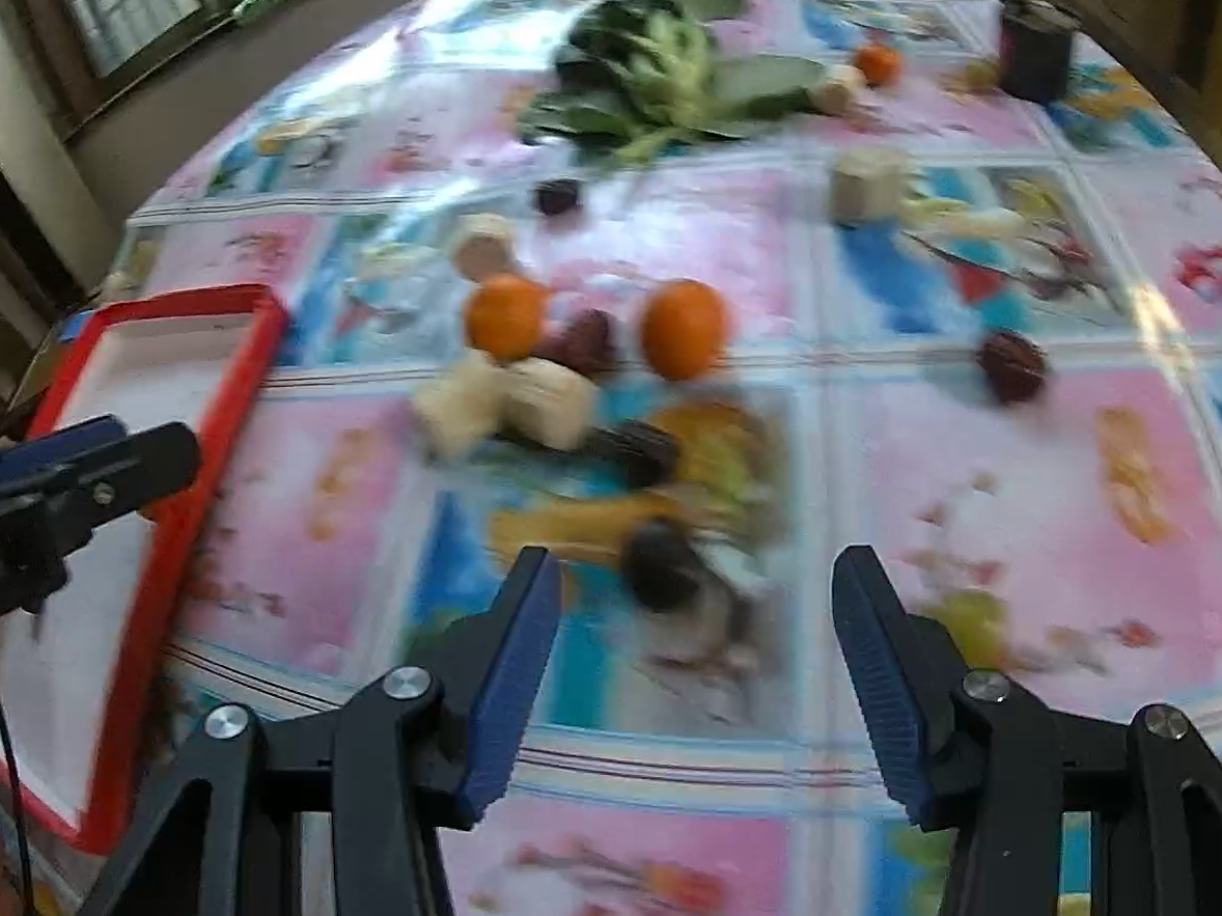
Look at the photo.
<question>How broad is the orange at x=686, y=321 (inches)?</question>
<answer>1.1 inches.</answer>
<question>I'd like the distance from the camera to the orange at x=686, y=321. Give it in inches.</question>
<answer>8.0 inches.</answer>
